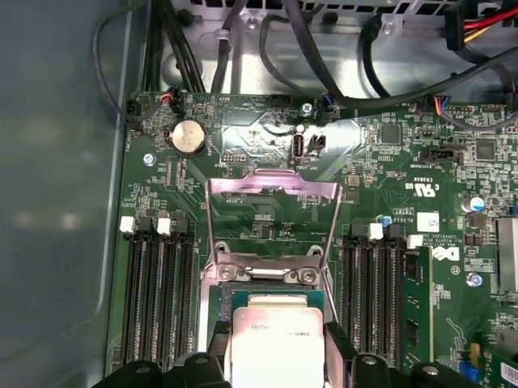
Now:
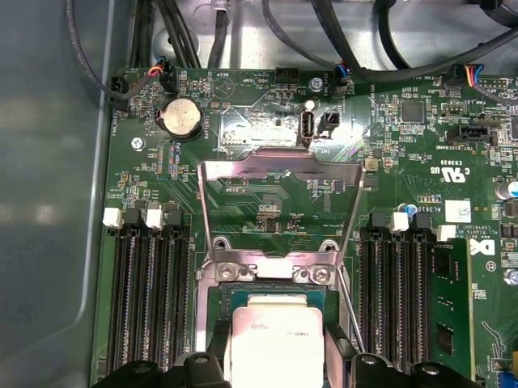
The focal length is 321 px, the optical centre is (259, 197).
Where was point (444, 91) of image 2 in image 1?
[418, 116]
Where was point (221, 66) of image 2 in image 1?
[223, 90]
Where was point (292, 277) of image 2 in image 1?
[283, 278]
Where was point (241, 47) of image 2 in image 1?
[241, 72]
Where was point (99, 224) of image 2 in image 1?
[115, 229]
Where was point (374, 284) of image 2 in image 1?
[354, 285]
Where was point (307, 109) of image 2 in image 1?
[298, 132]
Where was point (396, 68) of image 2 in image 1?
[378, 94]
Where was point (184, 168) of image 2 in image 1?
[189, 181]
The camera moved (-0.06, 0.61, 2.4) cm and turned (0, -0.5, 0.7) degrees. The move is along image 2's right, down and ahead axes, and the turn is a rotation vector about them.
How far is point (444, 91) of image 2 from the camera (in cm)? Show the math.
Same point in image 1: (418, 116)
Lens distortion: small
Without the rotation = (418, 116) rotated by (0, 0.5, -0.7) degrees = (420, 114)
Shift in x = 420 − 444 = -24 px
Pixels from centre = 420 − 259 = 161 px
Depth = (focal length × move right − pixels from centre × move ahead) / shift = (321 × (-0.06) − 161 × 2.4) / (-24) = (-19.26 − 386.4) / (-24) = -405.66 / (-24) = 16.9 cm
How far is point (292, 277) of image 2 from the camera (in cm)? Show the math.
Same point in image 1: (283, 278)
Lens distortion: small
Without the rotation = (283, 278) rotated by (0, 0.5, -0.7) degrees = (287, 278)
Shift in x = 287 − 292 = -5 px, too small to triangulate
Depth by eye ≈ 15.7 cm
